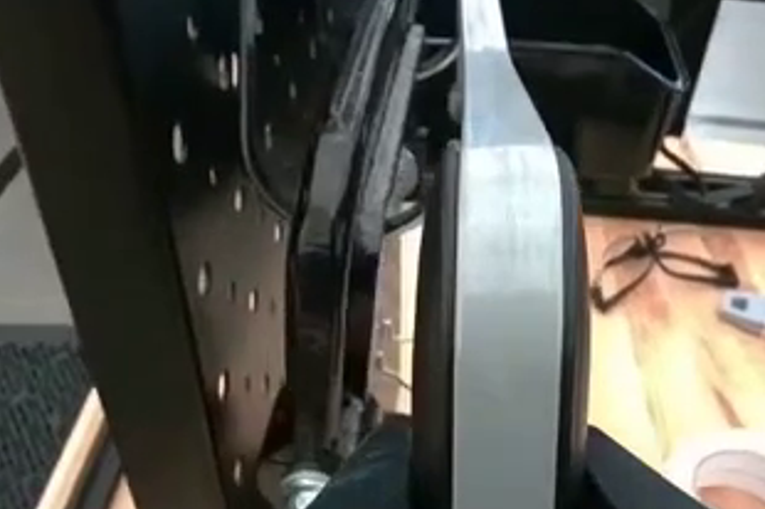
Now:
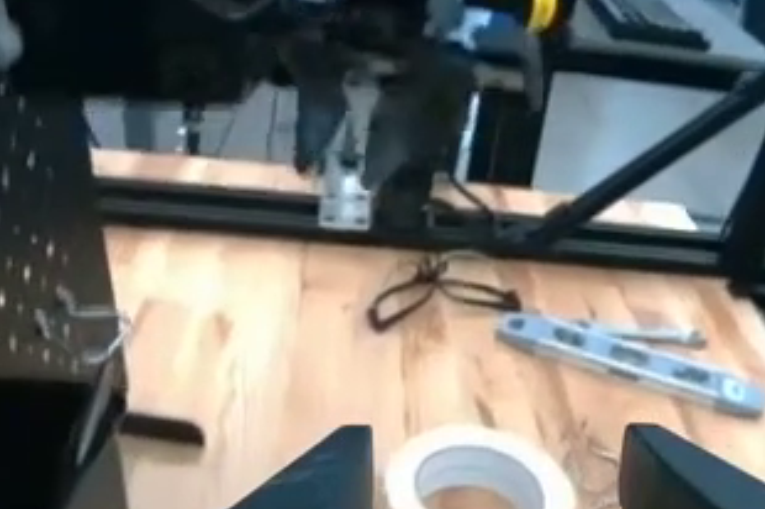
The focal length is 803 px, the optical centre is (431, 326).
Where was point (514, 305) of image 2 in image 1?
[732, 280]
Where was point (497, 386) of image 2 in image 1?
[731, 374]
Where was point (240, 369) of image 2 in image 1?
hidden
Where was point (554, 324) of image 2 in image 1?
out of view
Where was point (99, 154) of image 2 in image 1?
hidden
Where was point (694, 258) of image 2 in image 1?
out of view
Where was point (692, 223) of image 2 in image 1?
out of view
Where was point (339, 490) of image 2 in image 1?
on the gripper
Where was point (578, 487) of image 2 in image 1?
out of view
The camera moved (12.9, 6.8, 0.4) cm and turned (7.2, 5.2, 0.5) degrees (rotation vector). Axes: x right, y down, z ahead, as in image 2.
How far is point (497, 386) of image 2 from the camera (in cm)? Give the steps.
Match in image 1: (731, 374)
Lens distortion: small
With the camera's turn undone = (731, 374) rotated by (-7.2, -5.2, -0.5) degrees = (655, 471)
Shift in x = 655 − 497 = 158 px
Pixels from centre = 655 − 431 = 224 px
Depth = (focal length × move right − pixels from centre × move ahead) / shift = (803 × 12.9 − 224 × 0.4) / 158 = (10358.7 − 89.6) / 158 = 10269.1 / 158 = 65.0 cm
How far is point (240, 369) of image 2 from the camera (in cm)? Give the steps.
Match in image 1: hidden, so can't triangulate
Depth ≈ 61.3 cm
